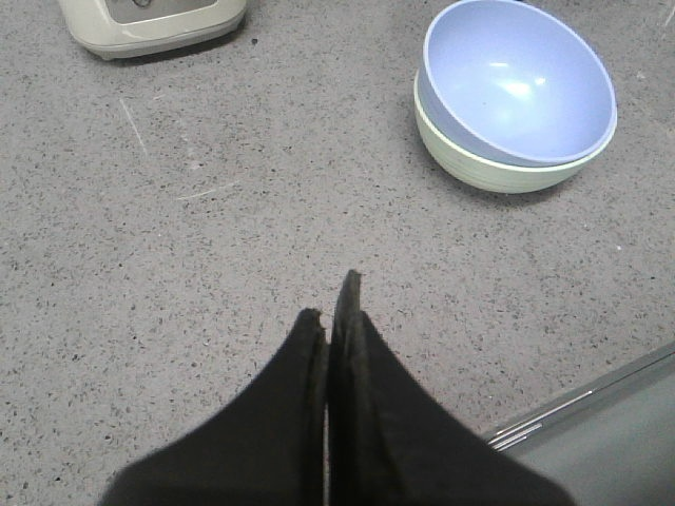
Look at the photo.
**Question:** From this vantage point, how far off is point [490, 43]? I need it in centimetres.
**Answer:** It's about 37.4 centimetres away.

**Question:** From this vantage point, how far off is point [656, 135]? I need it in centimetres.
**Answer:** It's about 40.7 centimetres away.

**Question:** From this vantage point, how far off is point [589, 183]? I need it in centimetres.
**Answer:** It's about 37.9 centimetres away.

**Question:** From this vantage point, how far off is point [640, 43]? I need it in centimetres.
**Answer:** It's about 47.0 centimetres away.

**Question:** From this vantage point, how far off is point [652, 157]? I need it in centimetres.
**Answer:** It's about 39.5 centimetres away.

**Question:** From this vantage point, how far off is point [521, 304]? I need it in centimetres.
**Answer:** It's about 32.5 centimetres away.

